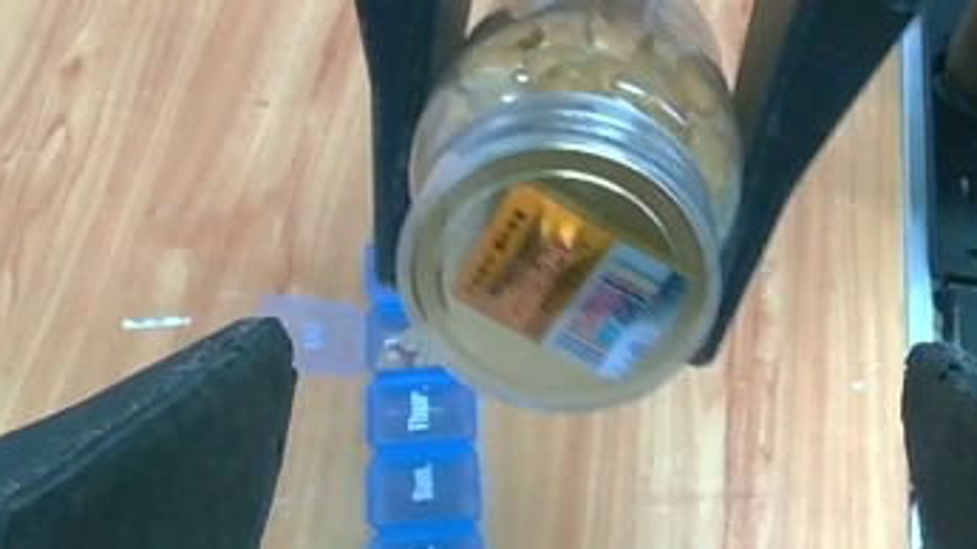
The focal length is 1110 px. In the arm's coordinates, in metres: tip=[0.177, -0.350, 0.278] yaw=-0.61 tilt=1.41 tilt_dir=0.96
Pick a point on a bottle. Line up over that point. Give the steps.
Bottle: pixel (579, 131)
Spot straight below the gripper: (575, 351)
Error right in the picture ≈ 0.000 m
Error up in the picture ≈ 0.016 m
Picture right, in the arm's axes = (cos(yaw), sin(yaw)) = (cos(-0.61), sin(-0.61)) = (0.820, -0.573)
Picture up, in the arm's axes = (-sin(yaw), cos(yaw)) = (0.573, 0.820)
Move = error right · picture right + error up · picture up = 0.000 · (0.820, -0.573) + 0.016 · (0.573, 0.820) = (0.009, 0.013) m
New position = tip + move = (0.177, -0.350) + (0.009, 0.013) = (0.186, -0.337) m
Length of the move = √(0.009² + 0.013²) = 0.016 m
Lined up before moving (within 0.02 m)? 0.016 < 0.02, so yes
